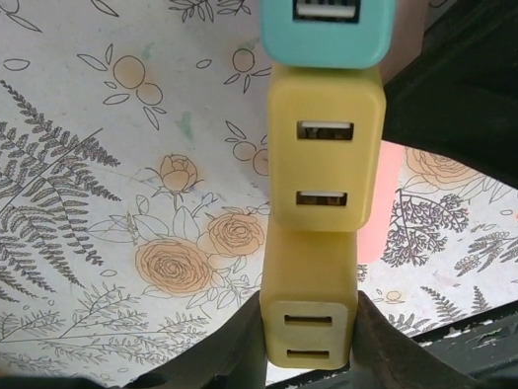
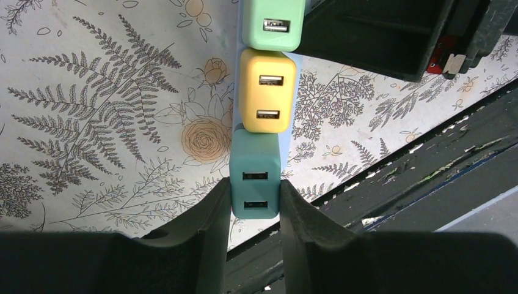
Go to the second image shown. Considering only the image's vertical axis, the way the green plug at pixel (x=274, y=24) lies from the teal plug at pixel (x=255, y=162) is up.
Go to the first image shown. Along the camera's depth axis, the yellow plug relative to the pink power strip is closer.
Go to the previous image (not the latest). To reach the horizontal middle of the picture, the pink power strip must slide left.
